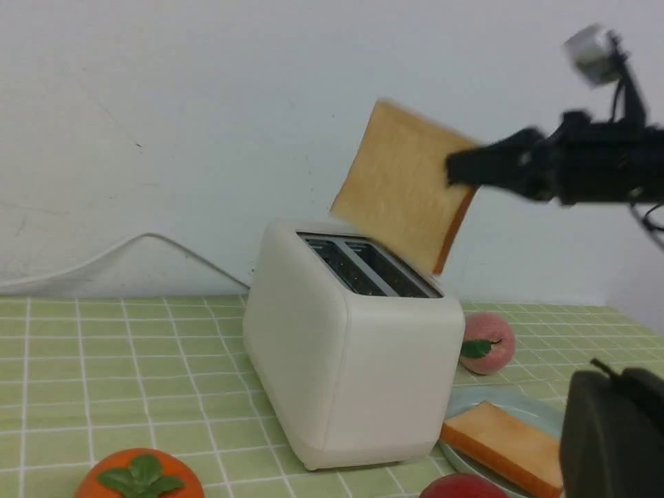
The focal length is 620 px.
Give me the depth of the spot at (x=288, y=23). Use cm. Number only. 71.2
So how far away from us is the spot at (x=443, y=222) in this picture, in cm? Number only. 47.7
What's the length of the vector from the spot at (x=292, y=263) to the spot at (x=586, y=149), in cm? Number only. 25.2
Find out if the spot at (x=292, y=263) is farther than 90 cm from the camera nope
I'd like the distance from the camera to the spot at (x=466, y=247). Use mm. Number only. 938
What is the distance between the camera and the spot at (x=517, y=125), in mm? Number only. 873
